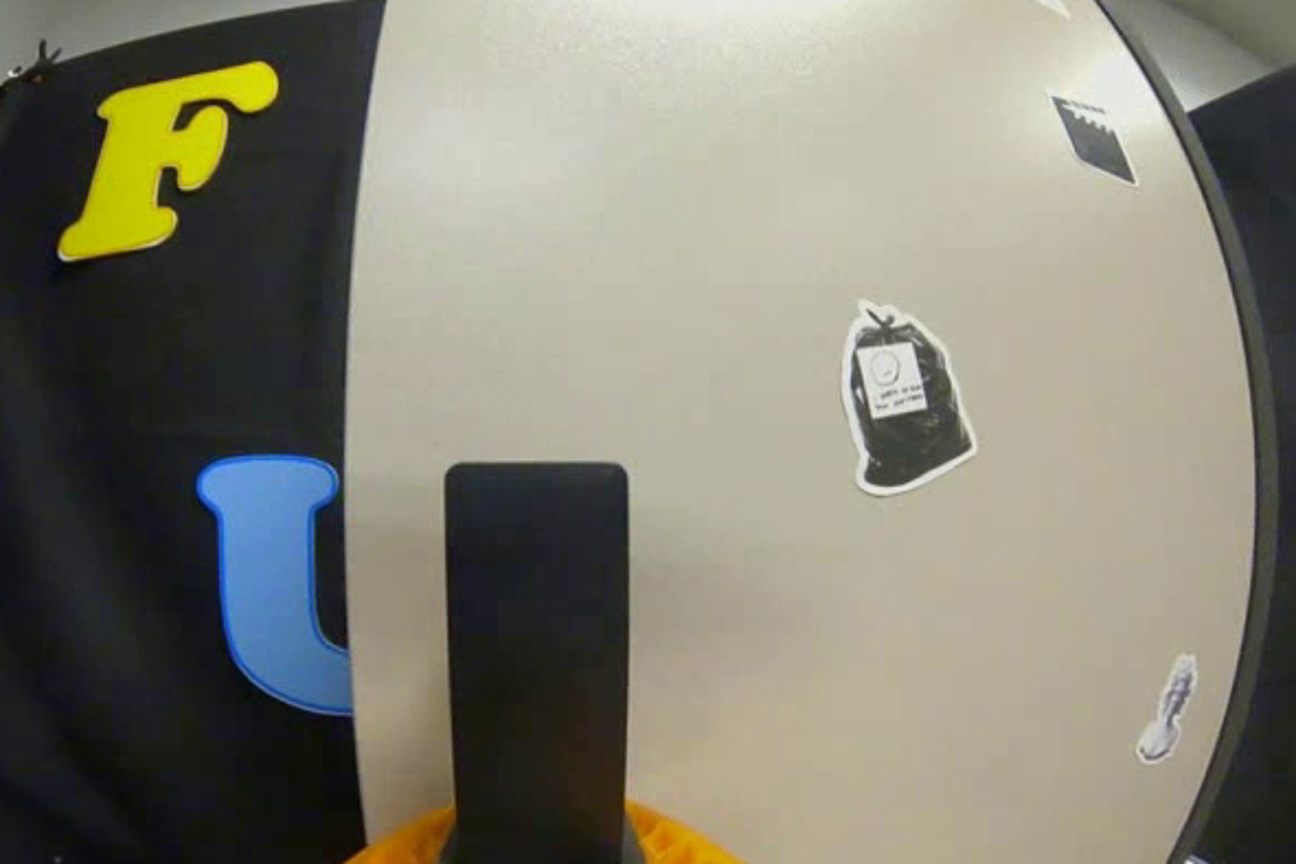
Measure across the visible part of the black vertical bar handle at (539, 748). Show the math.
Actual size ≈ 2.7 cm
Opposite edges: (455, 748), (626, 748)
Size in pixels = 626 - 455 = 171 px
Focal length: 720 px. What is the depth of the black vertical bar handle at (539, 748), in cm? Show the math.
Distance from the camera = focal length · actual size / size in pixels = 720 · 2.7 / 171 = 11.4 cm
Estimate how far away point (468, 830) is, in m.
0.11
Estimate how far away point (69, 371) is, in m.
0.65
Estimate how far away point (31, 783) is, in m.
0.62
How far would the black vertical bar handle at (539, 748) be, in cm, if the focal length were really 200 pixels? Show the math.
Distance from the camera = focal length · actual size / size in pixels = 200 · 2.7 / 171 = 3.2 cm
